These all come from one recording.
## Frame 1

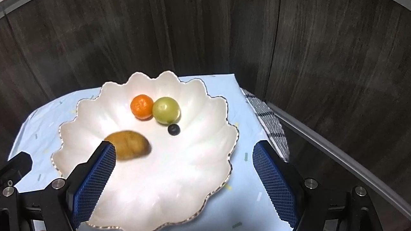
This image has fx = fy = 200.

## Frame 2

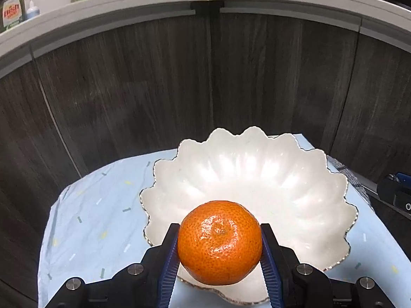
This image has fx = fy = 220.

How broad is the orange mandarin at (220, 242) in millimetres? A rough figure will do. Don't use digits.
thirty-nine millimetres
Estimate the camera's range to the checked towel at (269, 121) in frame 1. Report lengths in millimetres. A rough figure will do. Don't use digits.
three hundred forty-one millimetres
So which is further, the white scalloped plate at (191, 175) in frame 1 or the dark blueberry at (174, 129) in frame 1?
the dark blueberry
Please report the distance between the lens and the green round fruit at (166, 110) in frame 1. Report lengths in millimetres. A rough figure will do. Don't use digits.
three hundred thirty-one millimetres
